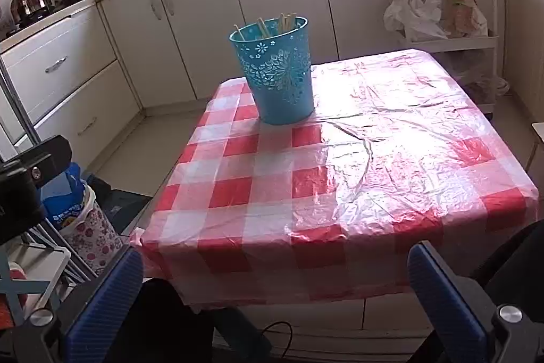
**Question:** What's the distance from my viewpoint to the turquoise perforated bucket?
**Answer:** 50.1 centimetres or so.

**Question:** Point to the red-and-white checked cloth.
**Answer:** (338, 173)

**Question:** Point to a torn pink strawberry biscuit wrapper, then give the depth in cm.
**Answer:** No torn pink strawberry biscuit wrapper in view, so I can't say.

